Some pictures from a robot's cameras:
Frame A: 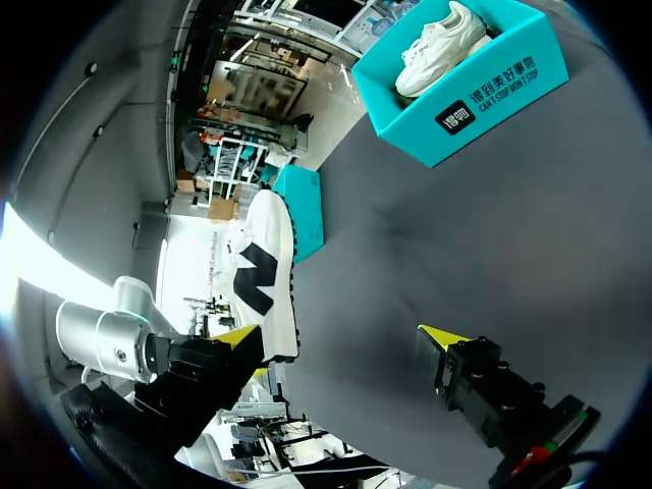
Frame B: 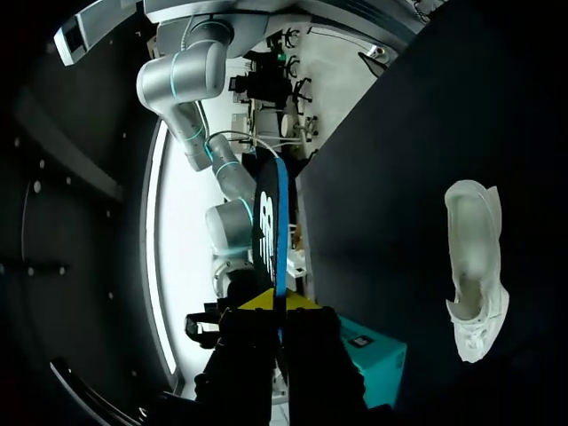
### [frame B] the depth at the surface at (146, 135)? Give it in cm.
About 263.2 cm from the camera.

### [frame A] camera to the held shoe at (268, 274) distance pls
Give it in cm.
Estimated at 29.2 cm.

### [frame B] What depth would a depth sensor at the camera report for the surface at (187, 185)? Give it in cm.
About 302.2 cm.

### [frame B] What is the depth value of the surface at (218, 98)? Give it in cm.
I'd estimate 344.4 cm.

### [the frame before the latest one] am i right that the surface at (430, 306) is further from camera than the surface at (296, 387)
Nope.

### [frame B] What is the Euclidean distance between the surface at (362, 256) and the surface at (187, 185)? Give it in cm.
That's roughly 324.0 cm.

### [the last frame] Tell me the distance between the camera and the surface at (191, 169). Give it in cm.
Depth: 308.7 cm.

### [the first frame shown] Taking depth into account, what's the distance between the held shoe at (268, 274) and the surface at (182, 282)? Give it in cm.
Around 470.6 cm.

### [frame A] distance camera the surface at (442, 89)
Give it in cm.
19.8 cm, roughly.

